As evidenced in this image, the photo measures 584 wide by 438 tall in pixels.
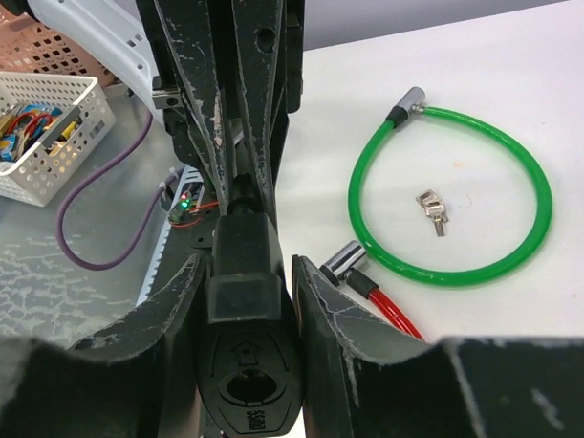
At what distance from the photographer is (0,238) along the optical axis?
21.93 inches

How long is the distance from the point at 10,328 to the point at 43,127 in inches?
14.19

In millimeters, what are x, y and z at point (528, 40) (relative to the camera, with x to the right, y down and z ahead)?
(297, -226, 544)

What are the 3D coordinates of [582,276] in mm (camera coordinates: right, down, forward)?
(233, 46, 351)

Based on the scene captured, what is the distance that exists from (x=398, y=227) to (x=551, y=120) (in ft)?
0.672

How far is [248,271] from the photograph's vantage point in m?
0.123

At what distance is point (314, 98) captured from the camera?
1.911 feet

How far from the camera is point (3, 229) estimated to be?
1.870ft

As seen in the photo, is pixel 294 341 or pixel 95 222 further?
pixel 95 222

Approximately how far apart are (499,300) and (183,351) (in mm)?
329

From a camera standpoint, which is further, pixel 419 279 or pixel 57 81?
pixel 57 81

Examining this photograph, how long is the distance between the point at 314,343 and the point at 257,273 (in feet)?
0.100

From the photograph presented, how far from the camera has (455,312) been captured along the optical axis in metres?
0.356

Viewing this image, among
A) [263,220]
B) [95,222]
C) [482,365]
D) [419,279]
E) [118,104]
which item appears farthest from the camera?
[118,104]

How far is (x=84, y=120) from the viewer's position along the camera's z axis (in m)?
0.598

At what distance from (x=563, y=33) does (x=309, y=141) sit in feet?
1.114

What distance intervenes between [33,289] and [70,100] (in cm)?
34.7

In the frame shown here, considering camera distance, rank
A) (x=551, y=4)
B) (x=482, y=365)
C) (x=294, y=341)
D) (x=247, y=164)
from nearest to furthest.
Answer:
(x=482, y=365) → (x=294, y=341) → (x=247, y=164) → (x=551, y=4)

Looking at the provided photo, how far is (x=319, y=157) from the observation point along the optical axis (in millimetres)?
507

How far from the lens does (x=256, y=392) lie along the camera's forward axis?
0.118m

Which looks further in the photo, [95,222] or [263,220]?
[95,222]

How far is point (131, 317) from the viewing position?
0.087 meters

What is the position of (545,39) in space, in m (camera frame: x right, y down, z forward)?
(0.314, -0.223, 0.538)
